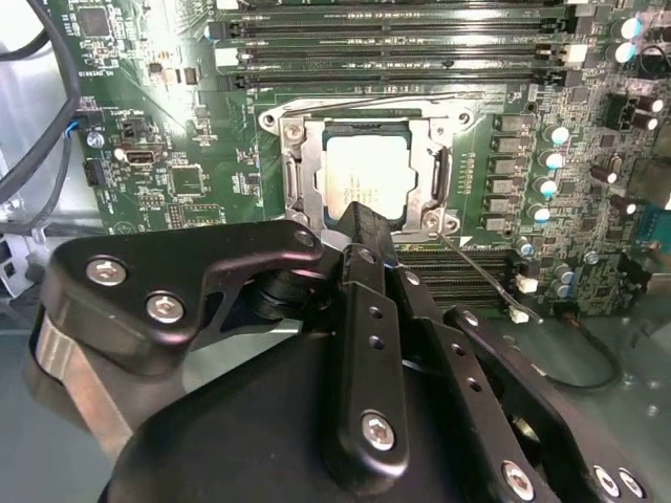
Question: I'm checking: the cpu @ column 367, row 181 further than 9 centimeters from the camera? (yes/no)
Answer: Yes.

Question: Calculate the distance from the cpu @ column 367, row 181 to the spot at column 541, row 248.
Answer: The spot at column 541, row 248 lies at a distance from the cpu @ column 367, row 181 of about 10.9 centimeters.

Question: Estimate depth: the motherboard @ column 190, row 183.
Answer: From the viewpoint of this photo, the motherboard @ column 190, row 183 is 21.8 centimeters away.

